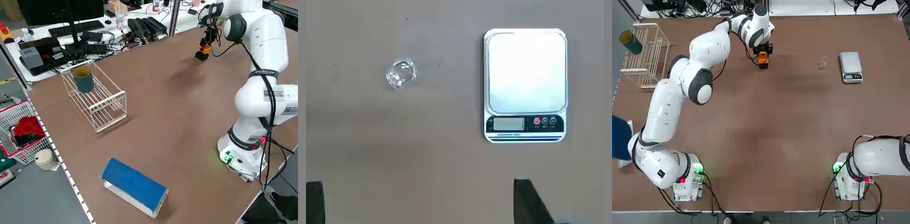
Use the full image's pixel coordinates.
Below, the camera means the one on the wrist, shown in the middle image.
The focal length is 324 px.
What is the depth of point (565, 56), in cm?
56.0
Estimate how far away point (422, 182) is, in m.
0.592
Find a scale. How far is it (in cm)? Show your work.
Location: (525, 84)
Edge pixels: (525, 28), (525, 142)
Apparent size = 142 − 28 = 114 px
Actual size ≈ 20.2 cm
Distance = focal length × actual size / apparent size = 324 × 20.2 / 114 = 57.4 cm
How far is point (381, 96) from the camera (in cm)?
58.8
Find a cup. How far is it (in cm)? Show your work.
Location: (400, 74)
Edge pixels: (389, 82), (413, 64)
Apparent size = √((413 − 389)² + (82 − 64)²) = 30 px
Actual size ≈ 5.6 cm
Distance = focal length × actual size / apparent size = 324 × 5.6 / 30 = 60.5 cm
